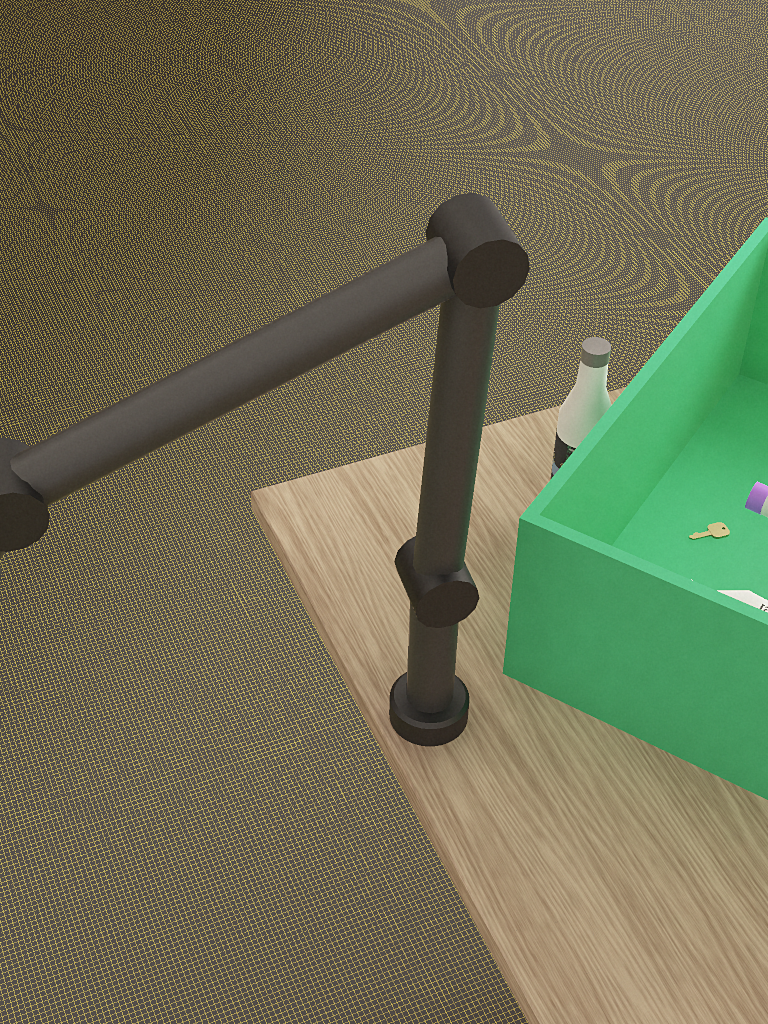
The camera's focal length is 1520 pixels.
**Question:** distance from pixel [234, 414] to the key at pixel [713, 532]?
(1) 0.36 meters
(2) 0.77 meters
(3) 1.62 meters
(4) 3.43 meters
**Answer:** 3

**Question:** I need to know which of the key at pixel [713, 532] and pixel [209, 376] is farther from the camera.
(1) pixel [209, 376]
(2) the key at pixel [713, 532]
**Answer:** 2

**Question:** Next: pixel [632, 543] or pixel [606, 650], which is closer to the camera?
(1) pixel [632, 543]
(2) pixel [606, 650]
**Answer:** 2

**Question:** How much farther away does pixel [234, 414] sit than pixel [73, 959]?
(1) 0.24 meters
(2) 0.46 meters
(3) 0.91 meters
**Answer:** 3

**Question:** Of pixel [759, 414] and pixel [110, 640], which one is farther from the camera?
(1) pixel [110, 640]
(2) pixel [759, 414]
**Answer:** 1

